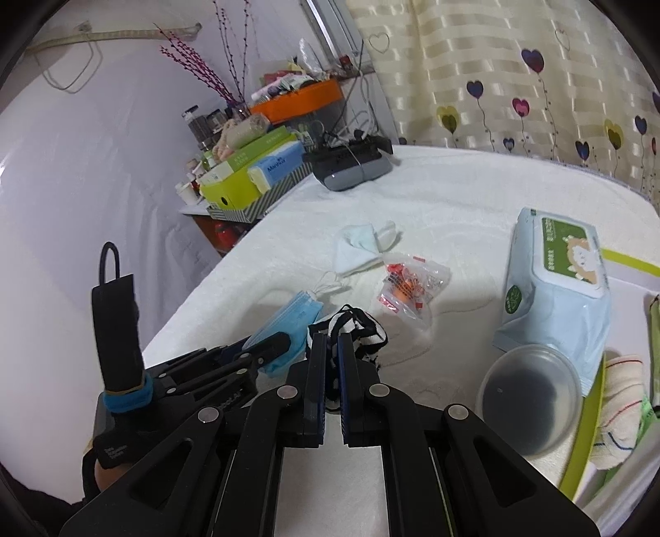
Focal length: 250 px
The surface at (429, 377) — depth, in inches? Just the number.
7.1
From where this photo was taken, how far away is the surface at (490, 370), in inches? Just the number.
4.5
Which is farther out, the surface at (352, 369) or the surface at (201, 300)?
surface at (201, 300)
